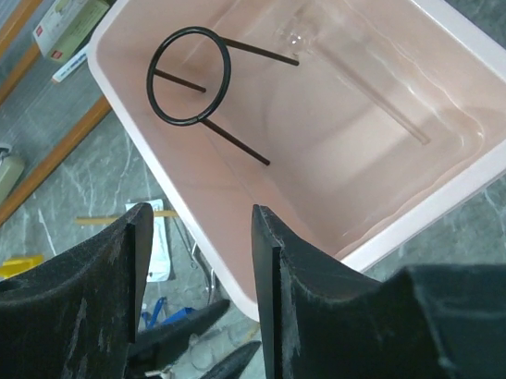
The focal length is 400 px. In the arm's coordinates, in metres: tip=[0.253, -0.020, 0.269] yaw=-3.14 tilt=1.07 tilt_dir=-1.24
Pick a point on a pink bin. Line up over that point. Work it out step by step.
Pink bin: pixel (404, 116)
Where the gripper would land: (352, 212)
Gap right in the picture ≈ 0.048 m
Gap up in the picture ≈ 0.085 m
Picture right, in the arm's axes = (cos(yaw), sin(yaw)) = (cos(-3.14), sin(-3.14)) = (-1.000, -0.002)
Picture up, in the arm's axes = (-sin(yaw), cos(yaw)) = (0.002, -1.000)
Move = gap right × picture right + gap up × picture up = 0.048 × (-1.000, -0.002) + 0.085 × (0.002, -1.000) = (-0.048, -0.085) m
Target = tip + move = (0.253, -0.020) + (-0.048, -0.085) = (0.205, -0.105) m
Length of the move = √((-0.048)² + (-0.085)²) = 0.098 m
Lined up already (within 0.02 m)? 0.098 ≥ 0.02, so no
